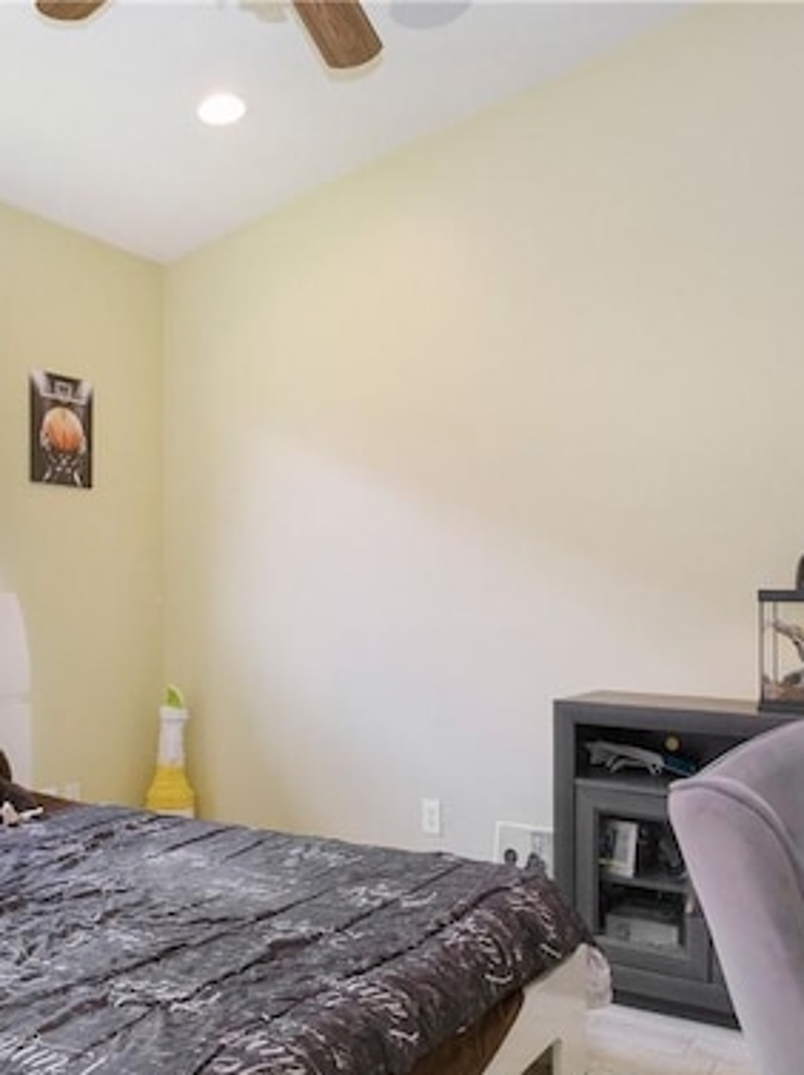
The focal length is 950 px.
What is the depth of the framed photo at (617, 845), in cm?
293.0
